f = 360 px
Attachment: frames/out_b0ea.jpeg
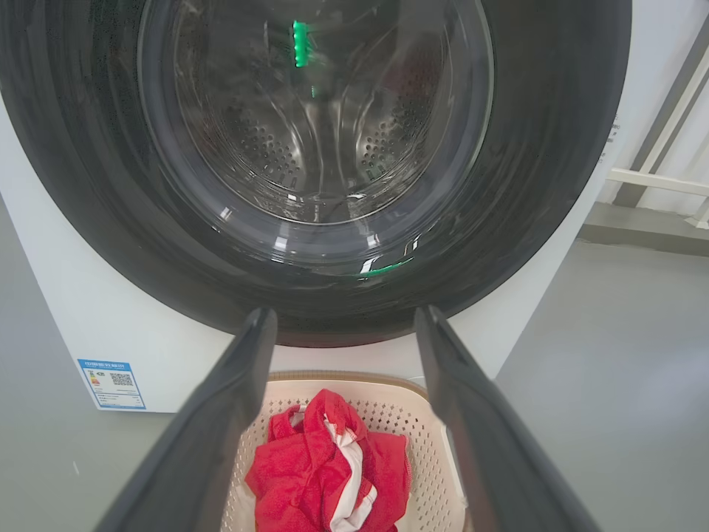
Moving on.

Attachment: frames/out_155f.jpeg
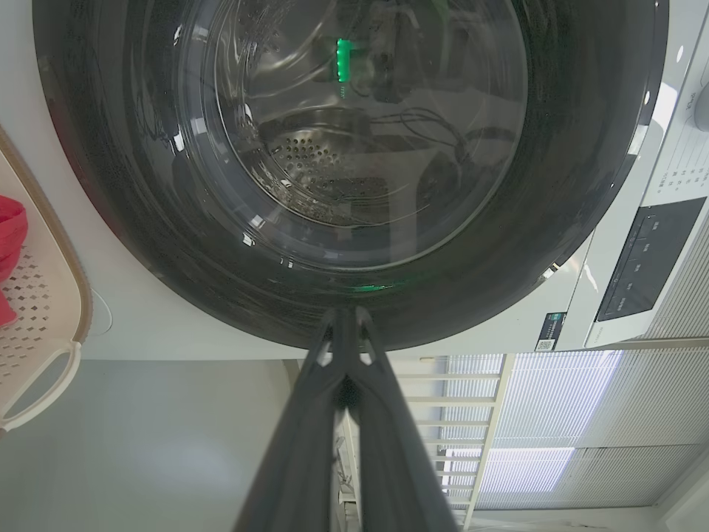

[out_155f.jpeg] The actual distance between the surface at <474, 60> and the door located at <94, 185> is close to 38cm.
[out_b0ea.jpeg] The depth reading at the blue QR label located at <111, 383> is 52cm.
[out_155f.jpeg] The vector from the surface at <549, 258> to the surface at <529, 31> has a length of 21cm.
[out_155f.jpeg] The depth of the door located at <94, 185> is 34cm.
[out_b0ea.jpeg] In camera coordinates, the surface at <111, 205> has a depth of 34cm.
